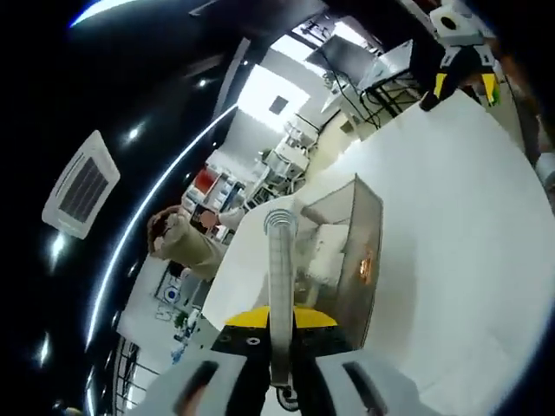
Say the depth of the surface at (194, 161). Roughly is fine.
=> It's roughly 461 centimetres from the lens.
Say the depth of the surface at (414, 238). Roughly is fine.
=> It's roughly 27 centimetres from the lens.
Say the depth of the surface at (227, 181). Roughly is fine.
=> It's roughly 526 centimetres from the lens.
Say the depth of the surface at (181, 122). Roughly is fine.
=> It's roughly 296 centimetres from the lens.
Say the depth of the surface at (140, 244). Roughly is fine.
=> It's roughly 359 centimetres from the lens.
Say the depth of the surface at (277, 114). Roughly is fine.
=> It's roughly 429 centimetres from the lens.
